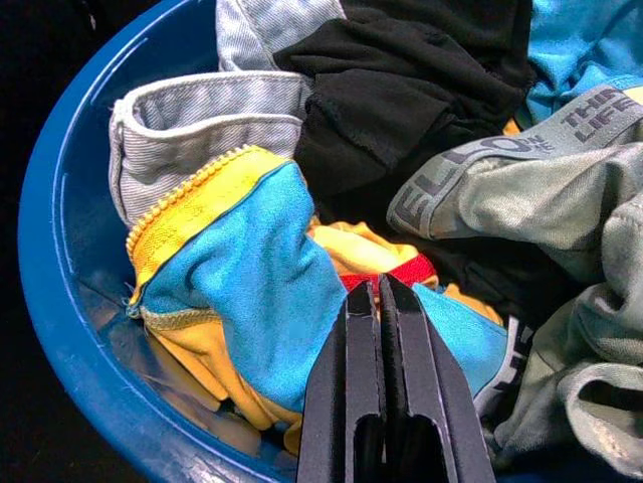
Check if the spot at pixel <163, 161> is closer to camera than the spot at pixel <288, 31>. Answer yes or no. yes
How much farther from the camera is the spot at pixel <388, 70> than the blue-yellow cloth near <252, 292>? 0.047 m
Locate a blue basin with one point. <60, 303>
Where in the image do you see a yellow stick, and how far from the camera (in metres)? I can't find the yellow stick in this picture.
